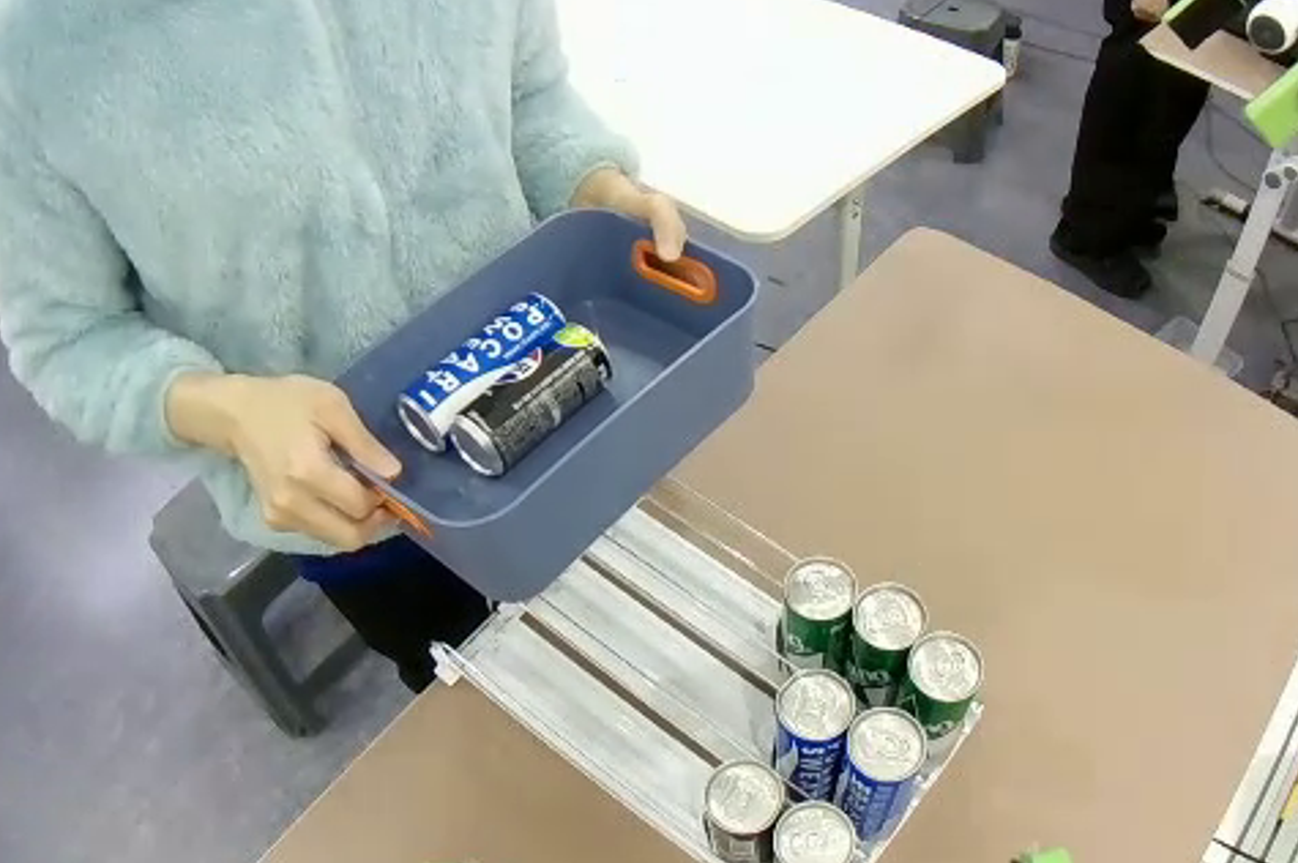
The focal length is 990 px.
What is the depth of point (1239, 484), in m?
0.911
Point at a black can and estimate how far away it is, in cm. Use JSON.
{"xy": [506, 424], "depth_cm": 63.8}
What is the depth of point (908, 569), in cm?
85.7
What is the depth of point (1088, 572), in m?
0.855
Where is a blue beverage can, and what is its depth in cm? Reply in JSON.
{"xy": [815, 705], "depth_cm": 63.4}
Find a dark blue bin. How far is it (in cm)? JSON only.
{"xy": [506, 533], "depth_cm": 56.1}
